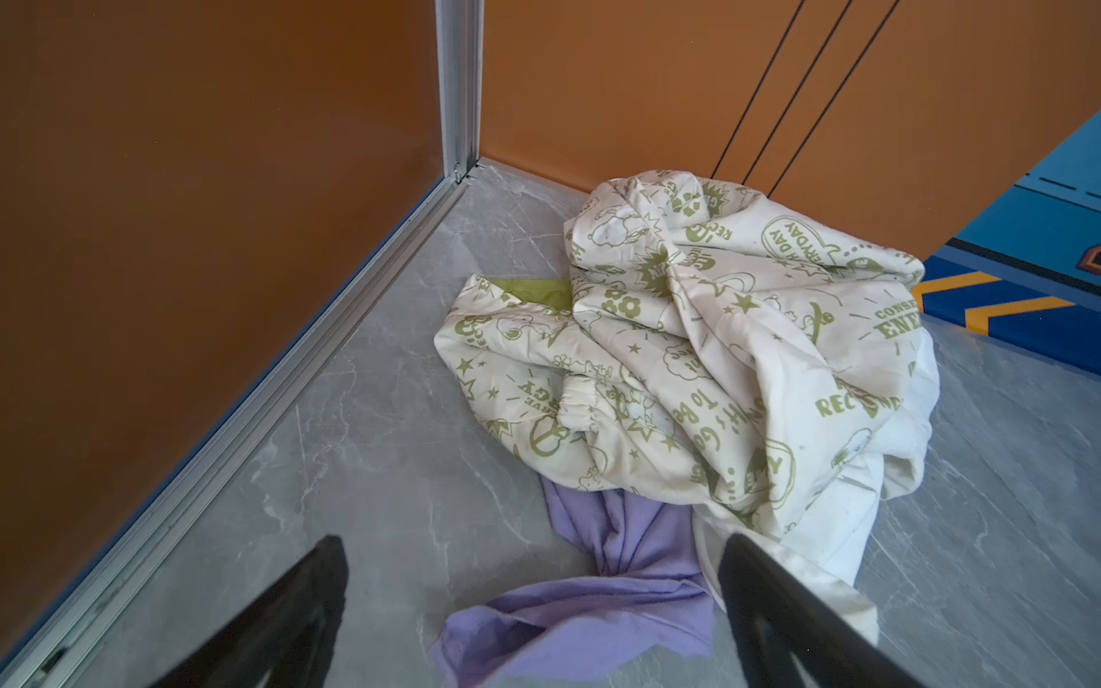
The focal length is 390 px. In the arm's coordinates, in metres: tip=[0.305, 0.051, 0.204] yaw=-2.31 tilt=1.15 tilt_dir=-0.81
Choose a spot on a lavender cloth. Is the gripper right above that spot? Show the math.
Lavender cloth: pixel (567, 629)
Where the gripper would land: (489, 624)
Gap right in the picture ≈ 0.042 m
Gap up in the picture ≈ -0.004 m
Picture right, in the arm's axes = (cos(yaw), sin(yaw)) = (cos(-2.31), sin(-2.31)) = (-0.674, -0.739)
Picture up, in the arm's axes = (-sin(yaw), cos(yaw)) = (0.739, -0.674)
Move = gap right × picture right + gap up × picture up = 0.042 × (-0.674, -0.739) + (-0.004) × (0.739, -0.674) = (-0.031, -0.028) m
Goal = tip + move = (0.305, 0.051) + (-0.031, -0.028) = (0.274, 0.023) m
Distance to move = √((-0.031)² + (-0.028)²) = 0.042 m
Lined up (within 0.02 m)? 0.042 ≥ 0.02, so no
